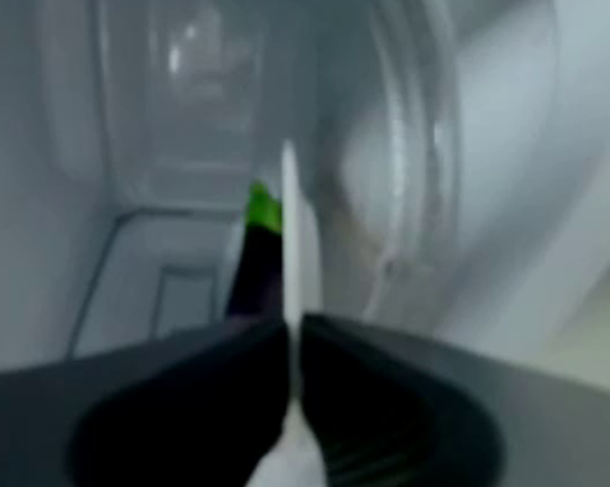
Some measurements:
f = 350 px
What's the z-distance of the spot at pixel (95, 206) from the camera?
25.9 centimeters
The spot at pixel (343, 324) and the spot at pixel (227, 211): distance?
24.8 centimeters
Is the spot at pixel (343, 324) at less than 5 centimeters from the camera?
no
